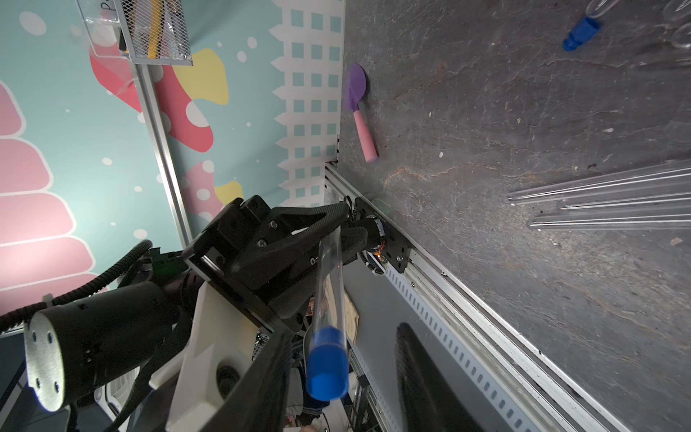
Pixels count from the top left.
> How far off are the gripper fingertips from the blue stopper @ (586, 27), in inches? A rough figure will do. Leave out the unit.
11
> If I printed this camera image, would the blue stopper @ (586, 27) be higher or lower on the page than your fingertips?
higher
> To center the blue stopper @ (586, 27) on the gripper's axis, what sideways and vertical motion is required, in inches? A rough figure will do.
8 to the right, then 5 up
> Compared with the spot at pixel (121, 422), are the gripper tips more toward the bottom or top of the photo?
top
